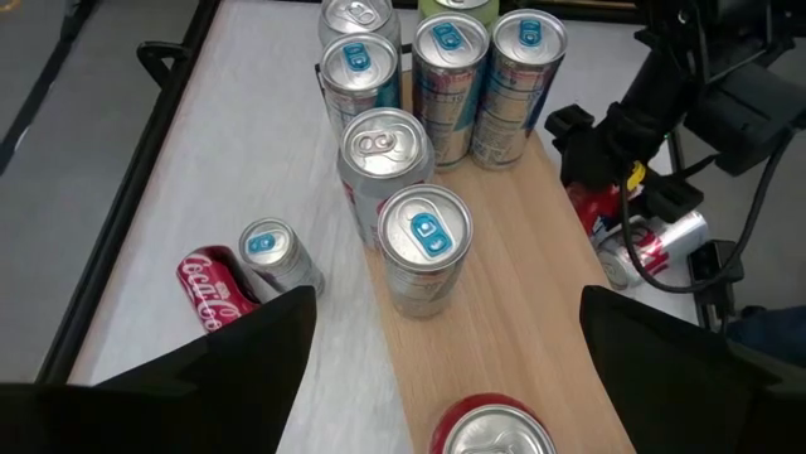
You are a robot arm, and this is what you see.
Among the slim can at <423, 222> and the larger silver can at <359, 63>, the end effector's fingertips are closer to the slim can.
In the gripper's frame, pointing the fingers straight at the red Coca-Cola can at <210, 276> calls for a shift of 22.0 cm left and 13.9 cm down.
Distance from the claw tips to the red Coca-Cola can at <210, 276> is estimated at 39.3 cm.
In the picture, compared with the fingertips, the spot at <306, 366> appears lower.
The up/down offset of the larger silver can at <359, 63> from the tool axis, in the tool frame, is 6.8 cm up.
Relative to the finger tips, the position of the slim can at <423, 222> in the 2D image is higher.
